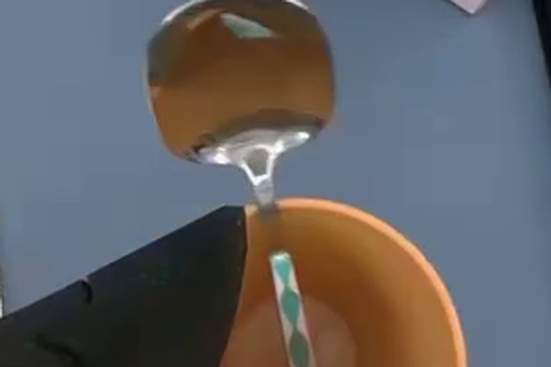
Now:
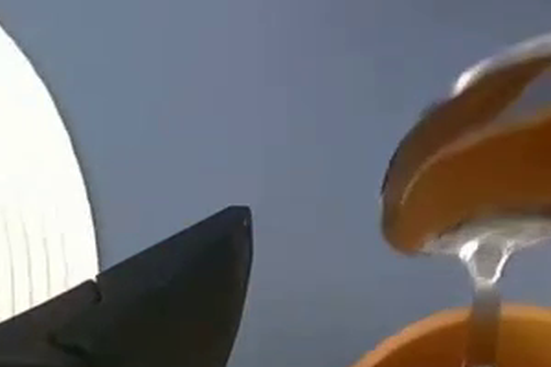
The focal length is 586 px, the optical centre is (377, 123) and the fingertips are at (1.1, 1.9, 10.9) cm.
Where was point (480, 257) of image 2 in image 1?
[253, 162]
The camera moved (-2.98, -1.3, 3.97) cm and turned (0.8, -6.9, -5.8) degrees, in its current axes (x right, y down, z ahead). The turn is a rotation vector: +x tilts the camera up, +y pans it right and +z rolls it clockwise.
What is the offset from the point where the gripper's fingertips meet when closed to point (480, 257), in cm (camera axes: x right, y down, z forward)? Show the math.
Same point in image 1: (253, 162)
Lens distortion: small
Without the rotation = (253, 162) rotated by (-0.8, 6.9, 5.8) degrees = (321, 160)
Disparity in x = 321 − 480 = -159 px
Pixels from centre = 321 − 377 = -56 px
Depth = (focal length × move right − pixels from centre × move ahead) / disparity = (586 × (-2.98) − (-56) × 3.97) / (-159) = (-1746.28 − (-222.32)) / (-159) = -1523.96 / (-159) = 9.6 cm
Right of the camera = (x − centre x) × depth / focal length = (480 − 377) × 9.6 / 586 = 1.7 cm
Down from the camera = (y − centre y) × depth / focal length = (257 − 123) × 9.6 / 586 = 2.2 cm
Offset = (right, down, depth) − fingertips = (1.7, 2.2, 9.6) − (1.1, 1.9, 10.9) = (0.6, 0.3, -1.3) cm
Would closing now pinch that exact spot? yes
